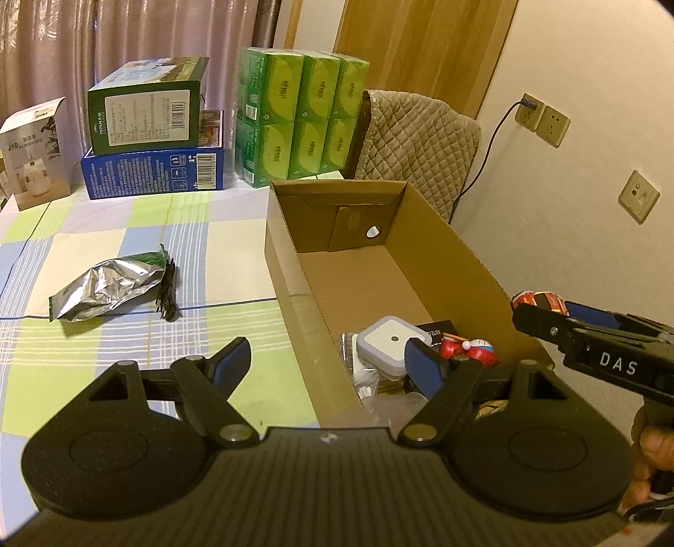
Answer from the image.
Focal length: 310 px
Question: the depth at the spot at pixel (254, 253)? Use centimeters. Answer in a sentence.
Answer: Seen from the camera, the spot at pixel (254, 253) lies at a depth of 46.8 centimeters.

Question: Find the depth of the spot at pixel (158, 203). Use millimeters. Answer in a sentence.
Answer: The camera is separated from the spot at pixel (158, 203) by 501 millimeters.

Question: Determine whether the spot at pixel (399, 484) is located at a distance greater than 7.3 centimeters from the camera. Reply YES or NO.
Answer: NO.

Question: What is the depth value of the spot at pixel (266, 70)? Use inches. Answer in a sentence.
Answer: The camera sees the spot at pixel (266, 70) at a depth of 17.3 inches.

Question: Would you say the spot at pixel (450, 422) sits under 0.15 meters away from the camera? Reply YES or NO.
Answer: YES.

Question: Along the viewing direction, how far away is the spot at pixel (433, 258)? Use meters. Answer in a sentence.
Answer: Looking through the camera, the spot at pixel (433, 258) is about 0.428 meters away.

